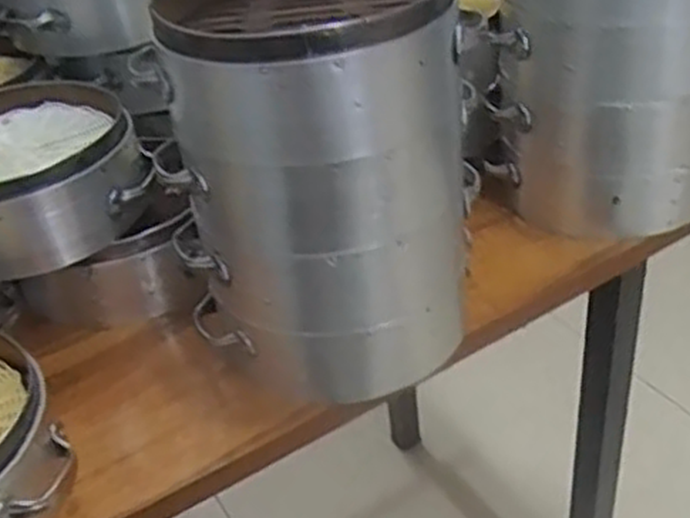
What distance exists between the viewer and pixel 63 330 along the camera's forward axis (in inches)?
26.56

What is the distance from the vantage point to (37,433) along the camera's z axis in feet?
1.682

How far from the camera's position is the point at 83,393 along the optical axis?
621 mm

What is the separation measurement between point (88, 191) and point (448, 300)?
275 mm

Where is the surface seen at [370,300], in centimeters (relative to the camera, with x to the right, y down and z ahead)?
(1.7, 2.8, 55.4)

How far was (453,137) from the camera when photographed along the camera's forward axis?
54.8 centimetres

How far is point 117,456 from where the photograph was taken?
55.6 centimetres

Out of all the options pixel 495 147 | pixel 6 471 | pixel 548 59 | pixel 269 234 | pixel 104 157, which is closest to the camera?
pixel 6 471

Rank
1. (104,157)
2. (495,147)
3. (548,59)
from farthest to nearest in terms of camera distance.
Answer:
(495,147) → (548,59) → (104,157)

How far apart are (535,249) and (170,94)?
0.364 m

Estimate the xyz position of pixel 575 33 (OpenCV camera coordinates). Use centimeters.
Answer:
(18.6, -18.2, 68.1)

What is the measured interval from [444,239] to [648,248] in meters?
0.250

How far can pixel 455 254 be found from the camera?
59.4 cm

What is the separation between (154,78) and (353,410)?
0.866 ft

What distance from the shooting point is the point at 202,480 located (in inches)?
21.50

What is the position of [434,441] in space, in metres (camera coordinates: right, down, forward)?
(0.155, 0.317, 1.458)

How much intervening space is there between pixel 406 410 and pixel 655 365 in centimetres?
51.8

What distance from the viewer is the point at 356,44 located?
0.464 meters

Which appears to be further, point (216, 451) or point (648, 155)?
point (648, 155)

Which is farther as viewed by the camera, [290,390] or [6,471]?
[290,390]

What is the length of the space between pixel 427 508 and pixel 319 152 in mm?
987

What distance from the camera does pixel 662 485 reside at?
129.8 cm

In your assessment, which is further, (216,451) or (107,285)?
(107,285)
